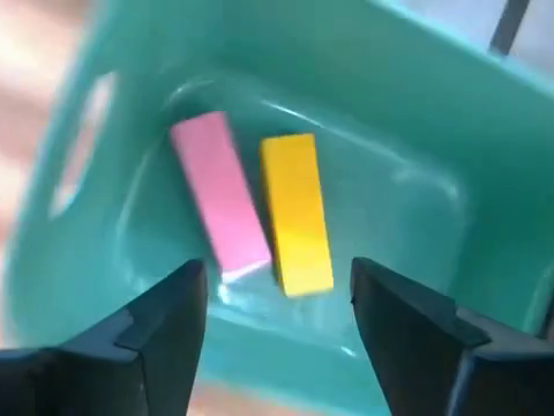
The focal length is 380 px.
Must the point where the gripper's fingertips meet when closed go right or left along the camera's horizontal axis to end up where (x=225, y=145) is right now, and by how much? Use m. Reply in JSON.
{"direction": "left", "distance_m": 0.025}

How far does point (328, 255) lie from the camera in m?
0.18

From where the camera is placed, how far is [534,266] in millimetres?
178

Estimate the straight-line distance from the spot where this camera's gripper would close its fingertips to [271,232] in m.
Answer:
0.07

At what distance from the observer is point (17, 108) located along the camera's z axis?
6.43 inches

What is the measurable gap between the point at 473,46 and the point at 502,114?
0.128ft

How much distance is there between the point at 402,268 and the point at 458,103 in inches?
3.55

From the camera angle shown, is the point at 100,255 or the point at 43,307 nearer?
the point at 43,307

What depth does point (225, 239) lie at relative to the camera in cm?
16.5

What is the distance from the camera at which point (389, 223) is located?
205 mm

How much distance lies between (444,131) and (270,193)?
0.09 metres

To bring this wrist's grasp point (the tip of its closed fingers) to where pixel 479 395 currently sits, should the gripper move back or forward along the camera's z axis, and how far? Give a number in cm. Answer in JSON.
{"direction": "back", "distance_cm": 5.1}

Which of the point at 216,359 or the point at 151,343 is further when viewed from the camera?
the point at 216,359

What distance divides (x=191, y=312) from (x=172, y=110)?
0.393 feet

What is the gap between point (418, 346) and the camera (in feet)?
0.24

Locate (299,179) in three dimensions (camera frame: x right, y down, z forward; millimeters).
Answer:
(10, -13, 175)

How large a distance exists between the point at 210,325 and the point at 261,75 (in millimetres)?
121

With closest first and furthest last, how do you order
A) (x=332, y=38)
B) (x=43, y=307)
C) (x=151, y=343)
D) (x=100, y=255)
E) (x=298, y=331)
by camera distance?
(x=151, y=343), (x=43, y=307), (x=332, y=38), (x=100, y=255), (x=298, y=331)

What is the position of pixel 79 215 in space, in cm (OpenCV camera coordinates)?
(-7.2, 0.3, 13.2)

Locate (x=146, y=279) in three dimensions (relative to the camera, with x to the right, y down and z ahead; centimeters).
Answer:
(-6.3, 3.4, 17.8)

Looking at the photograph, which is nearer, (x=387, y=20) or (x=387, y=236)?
(x=387, y=20)

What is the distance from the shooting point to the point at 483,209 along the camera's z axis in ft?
0.68

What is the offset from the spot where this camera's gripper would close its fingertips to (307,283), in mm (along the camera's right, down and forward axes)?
(12, 16, 68)

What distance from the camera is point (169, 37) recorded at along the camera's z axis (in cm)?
13.9

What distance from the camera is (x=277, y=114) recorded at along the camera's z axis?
7.41 inches

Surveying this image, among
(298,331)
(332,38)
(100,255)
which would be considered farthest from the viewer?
(298,331)

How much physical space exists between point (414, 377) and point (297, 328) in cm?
12.5
